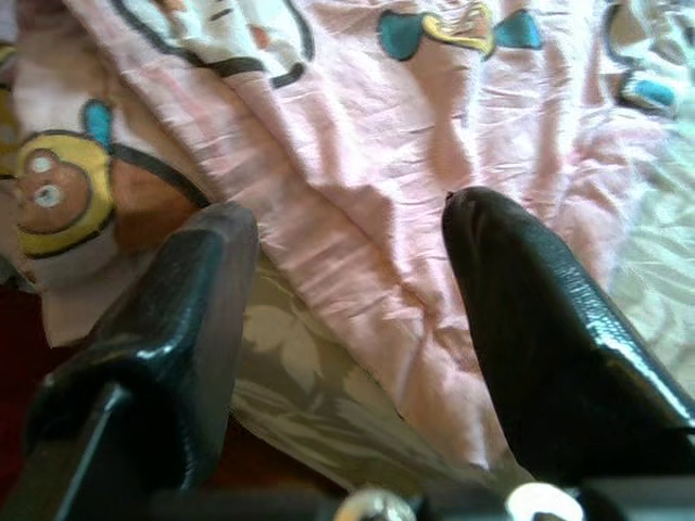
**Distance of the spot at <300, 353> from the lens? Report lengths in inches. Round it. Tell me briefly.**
11 inches or so.

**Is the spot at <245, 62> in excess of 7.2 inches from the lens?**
yes

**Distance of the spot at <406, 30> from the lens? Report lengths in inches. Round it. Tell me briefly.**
14 inches, roughly.

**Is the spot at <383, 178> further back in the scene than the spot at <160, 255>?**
yes

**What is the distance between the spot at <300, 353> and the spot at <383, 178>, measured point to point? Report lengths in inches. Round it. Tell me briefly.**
The distance is about 5 inches.

